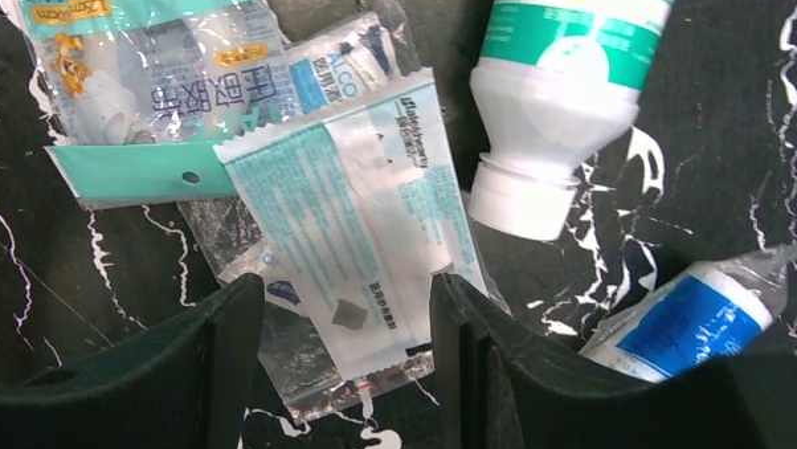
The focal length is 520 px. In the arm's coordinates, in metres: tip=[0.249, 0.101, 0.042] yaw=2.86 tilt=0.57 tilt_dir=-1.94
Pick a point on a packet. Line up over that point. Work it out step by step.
Packet: pixel (348, 187)
Spot straight below the gripper: (344, 266)
Error right in the picture ≈ 0.000 m
Error up in the picture ≈ 0.027 m
Picture right, in the arm's axes = (cos(yaw), sin(yaw)) = (cos(2.86), sin(2.86)) = (-0.961, 0.278)
Picture up, in the arm's axes = (-sin(yaw), cos(yaw)) = (-0.278, -0.961)
Move = error right × picture right + error up × picture up = 0.000 × (-0.961, 0.278) + 0.027 × (-0.278, -0.961) = (-0.008, -0.026) m
Goal = tip + move = (0.249, 0.101) + (-0.008, -0.026) = (0.241, 0.075) m
Distance to move = √((-0.008)² + (-0.026)²) = 0.027 m
Lined up to begin with (within 0.02 m)? 0.027 ≥ 0.02, so no
